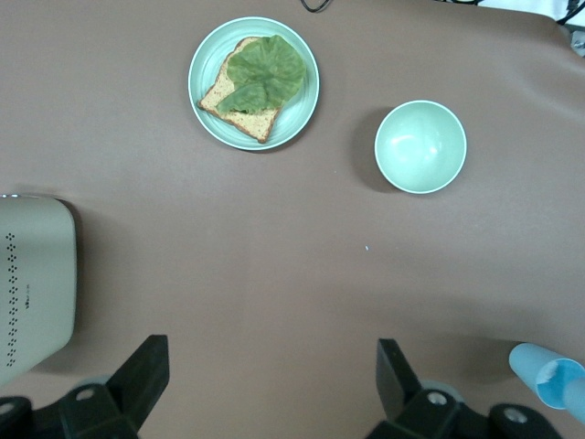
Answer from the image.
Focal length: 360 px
* **depth of the spot at pixel (511, 175):** 22.4 inches.
* **the spot at pixel (318, 176) z-depth:** 22.4 inches.
* **depth reading for the spot at pixel (349, 206):** 22.5 inches.
* **the spot at pixel (554, 354) depth:** 20.6 inches.
* **the spot at pixel (86, 228) distance from viewpoint:** 22.5 inches.
